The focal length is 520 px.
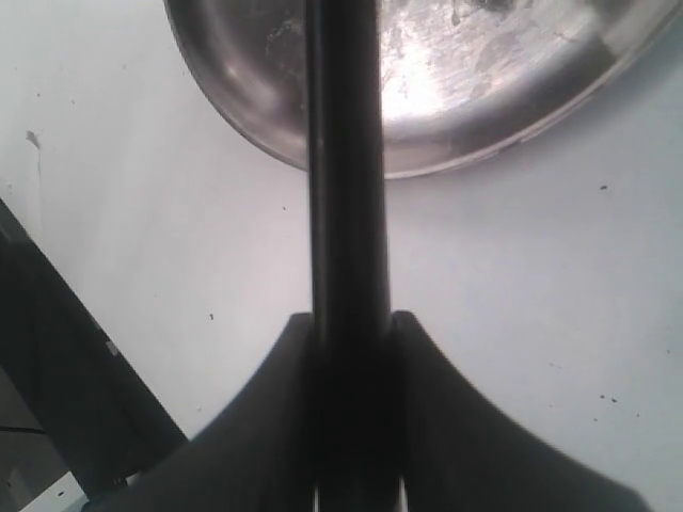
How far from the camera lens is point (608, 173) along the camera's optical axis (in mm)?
182

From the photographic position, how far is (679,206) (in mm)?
171

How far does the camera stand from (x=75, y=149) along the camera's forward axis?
0.36 meters

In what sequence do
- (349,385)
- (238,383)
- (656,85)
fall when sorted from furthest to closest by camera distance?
1. (238,383)
2. (656,85)
3. (349,385)

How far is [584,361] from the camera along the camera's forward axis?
0.19 metres

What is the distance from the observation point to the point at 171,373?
0.32 meters

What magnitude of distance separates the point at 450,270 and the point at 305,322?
12.0 cm

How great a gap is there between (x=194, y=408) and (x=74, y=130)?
20.5 cm

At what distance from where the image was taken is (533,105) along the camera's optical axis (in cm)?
18.8

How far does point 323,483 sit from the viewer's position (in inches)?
3.91

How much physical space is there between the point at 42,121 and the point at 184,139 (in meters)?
0.16

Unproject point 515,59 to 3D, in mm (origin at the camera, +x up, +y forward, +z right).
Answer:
(64, 193, 64)

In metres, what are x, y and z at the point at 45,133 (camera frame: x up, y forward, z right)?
(0.072, 0.385, -0.214)

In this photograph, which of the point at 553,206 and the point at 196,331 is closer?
the point at 553,206

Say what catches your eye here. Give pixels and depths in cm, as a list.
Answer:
- dark handle (348, 347): 9.9 cm

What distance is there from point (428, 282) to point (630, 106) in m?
0.10

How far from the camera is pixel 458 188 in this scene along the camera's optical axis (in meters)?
0.21

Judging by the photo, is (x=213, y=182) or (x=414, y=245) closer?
(x=414, y=245)
